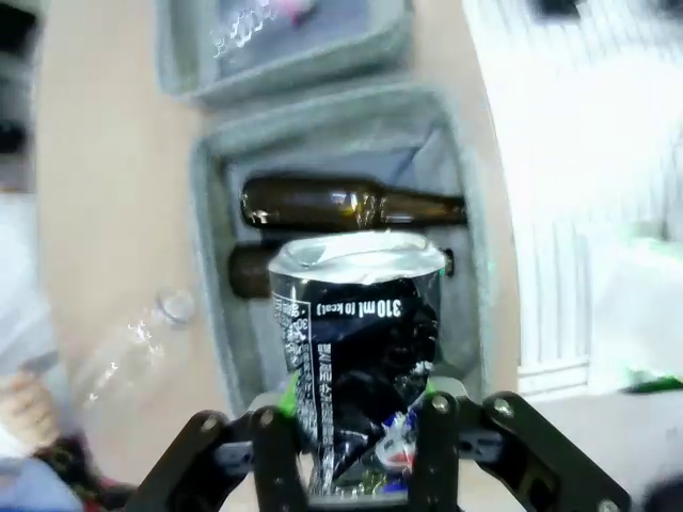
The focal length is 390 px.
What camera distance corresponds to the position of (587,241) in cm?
45.4

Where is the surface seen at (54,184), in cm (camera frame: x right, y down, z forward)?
(-39.5, -10.7, 42.1)

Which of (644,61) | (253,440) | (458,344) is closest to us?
(253,440)

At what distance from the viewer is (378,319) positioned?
0.331ft

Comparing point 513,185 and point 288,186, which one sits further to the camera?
point 513,185

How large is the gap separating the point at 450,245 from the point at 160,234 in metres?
0.31

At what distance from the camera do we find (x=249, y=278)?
33.2 centimetres

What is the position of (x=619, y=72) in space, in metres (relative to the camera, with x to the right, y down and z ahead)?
(0.407, -0.279, 0.412)

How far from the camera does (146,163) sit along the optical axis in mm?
392

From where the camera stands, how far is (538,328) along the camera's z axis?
481 mm

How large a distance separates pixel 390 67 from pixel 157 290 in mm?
340

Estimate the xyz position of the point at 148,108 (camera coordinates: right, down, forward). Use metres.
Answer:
(-0.223, -0.177, 0.384)

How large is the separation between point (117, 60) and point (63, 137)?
0.429 ft

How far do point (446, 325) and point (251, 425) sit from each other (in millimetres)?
277

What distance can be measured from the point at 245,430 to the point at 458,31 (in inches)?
15.04

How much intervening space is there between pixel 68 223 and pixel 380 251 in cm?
49.0

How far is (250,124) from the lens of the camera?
29.9 cm

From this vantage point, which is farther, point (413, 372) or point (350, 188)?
point (350, 188)

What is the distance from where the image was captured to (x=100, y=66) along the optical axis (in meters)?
0.39

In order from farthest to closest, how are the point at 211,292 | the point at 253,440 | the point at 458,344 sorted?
the point at 458,344 > the point at 211,292 > the point at 253,440

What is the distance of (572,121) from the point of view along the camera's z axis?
0.44m

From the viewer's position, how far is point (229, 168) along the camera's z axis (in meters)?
0.36

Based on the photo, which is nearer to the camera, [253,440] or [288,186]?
[253,440]
